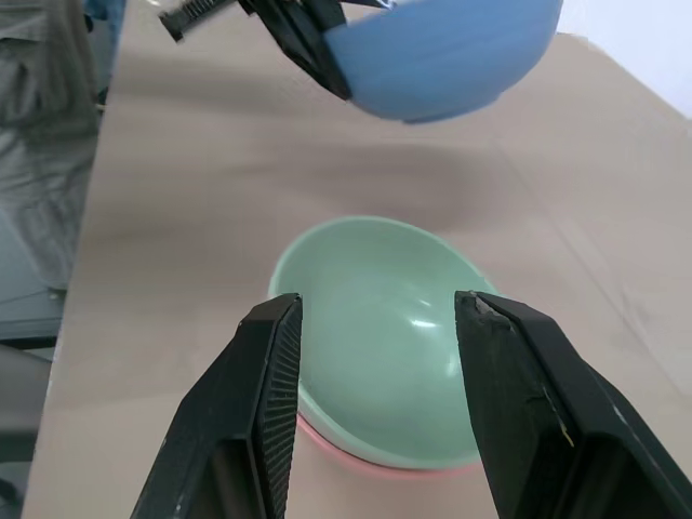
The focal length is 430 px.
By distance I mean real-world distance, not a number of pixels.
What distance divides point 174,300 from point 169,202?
8.5cm

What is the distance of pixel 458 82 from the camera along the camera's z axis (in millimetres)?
195

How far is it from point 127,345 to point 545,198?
382 mm

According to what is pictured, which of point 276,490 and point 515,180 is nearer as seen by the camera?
point 276,490

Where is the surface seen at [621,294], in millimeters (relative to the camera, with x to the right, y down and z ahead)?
(233, 30, 350)

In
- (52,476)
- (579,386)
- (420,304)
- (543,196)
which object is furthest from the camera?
(543,196)

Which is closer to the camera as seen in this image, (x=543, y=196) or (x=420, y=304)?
(x=420, y=304)

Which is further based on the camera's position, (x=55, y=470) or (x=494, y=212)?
(x=494, y=212)

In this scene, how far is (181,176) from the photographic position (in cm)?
32.7

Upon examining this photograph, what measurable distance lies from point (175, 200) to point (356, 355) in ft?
0.588

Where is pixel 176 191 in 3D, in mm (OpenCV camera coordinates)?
(-122, -50, 317)

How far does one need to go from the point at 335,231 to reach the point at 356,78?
3.07 inches

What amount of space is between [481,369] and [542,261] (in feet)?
1.005

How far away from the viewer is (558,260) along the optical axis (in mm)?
360

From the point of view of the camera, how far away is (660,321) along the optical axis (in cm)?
33.9

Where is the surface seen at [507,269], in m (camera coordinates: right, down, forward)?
(0.133, 0.009, 0.338)

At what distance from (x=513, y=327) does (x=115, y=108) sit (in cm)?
39.1

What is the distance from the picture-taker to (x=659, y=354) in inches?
12.47

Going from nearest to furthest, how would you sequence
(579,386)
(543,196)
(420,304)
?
(579,386), (420,304), (543,196)

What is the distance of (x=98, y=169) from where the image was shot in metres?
0.315

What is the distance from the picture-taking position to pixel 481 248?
0.346m

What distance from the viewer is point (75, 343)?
0.756ft

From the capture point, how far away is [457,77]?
19.2 centimetres
